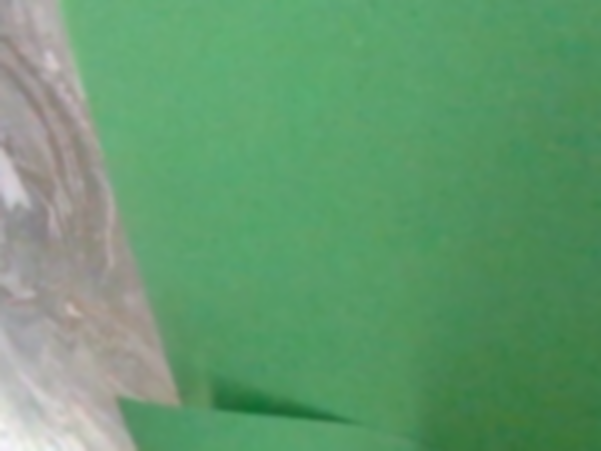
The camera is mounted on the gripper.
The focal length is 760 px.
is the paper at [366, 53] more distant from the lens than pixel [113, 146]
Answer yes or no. no
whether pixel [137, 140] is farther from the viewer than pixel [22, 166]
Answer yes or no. no
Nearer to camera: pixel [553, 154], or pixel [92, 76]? Going with pixel [553, 154].
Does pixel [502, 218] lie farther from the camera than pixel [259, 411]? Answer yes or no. no
